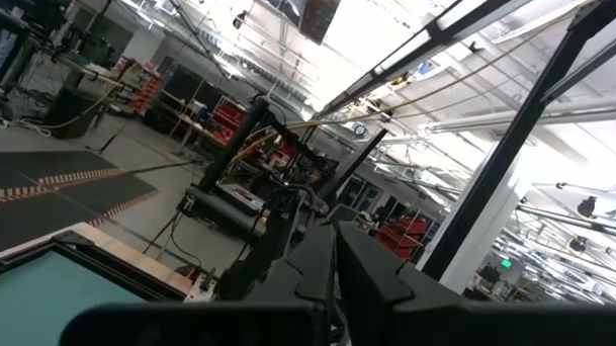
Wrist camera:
The surface at (453, 143) — depth? (in metres) Return JSON.
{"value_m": 4.56}
What distance is the surface at (590, 278) from the camera at? (in metres) Return JSON.
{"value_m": 3.91}
is the camera less than 2 m away from the surface at (110, 19)
Return JSON.
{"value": false}
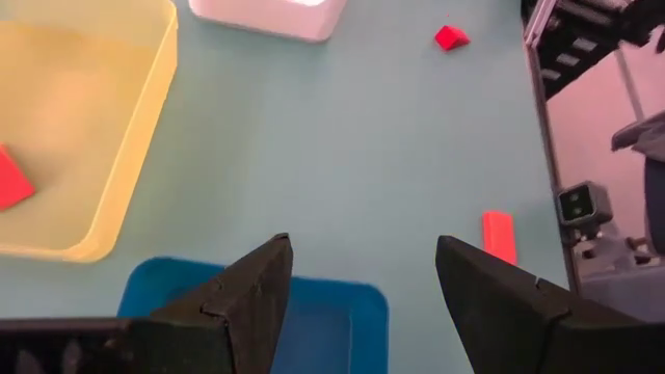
The surface at (82, 30) — depth? (in metres) Return JSON.
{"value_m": 0.35}
What distance is the surface at (441, 60) from the camera at? (in metres) Return JSON.
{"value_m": 0.49}
is the camera less than 0.1 m away from the surface at (69, 245)
Return JSON.
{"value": false}
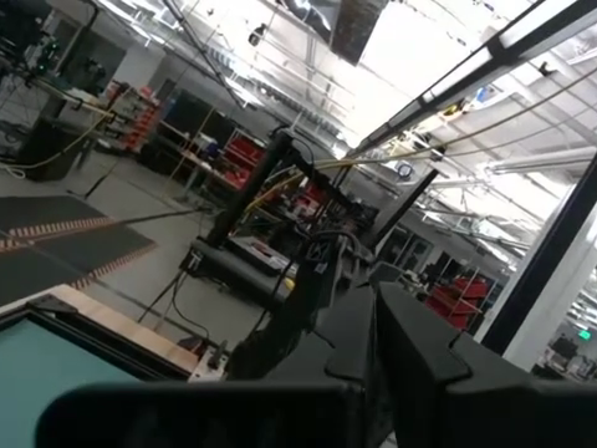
The surface at (501, 169) — depth? (in metres) Return JSON.
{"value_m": 4.10}
What distance is the surface at (314, 291) from the camera at? (in metres) Return JSON.
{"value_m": 0.54}
is the camera less than 4.1 m away from the surface at (576, 122)
Return JSON.
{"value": true}
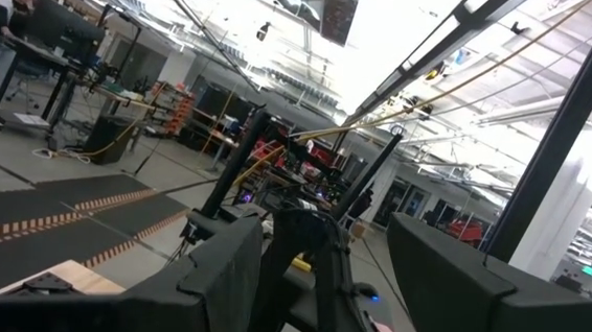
The surface at (144, 210) — depth? (in metres) Return JSON.
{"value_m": 3.37}
What distance is the surface at (229, 85) from the camera at? (in metres) Return JSON.
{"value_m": 5.44}
is the camera less than 4 m away from the surface at (386, 16)
Return JSON.
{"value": true}
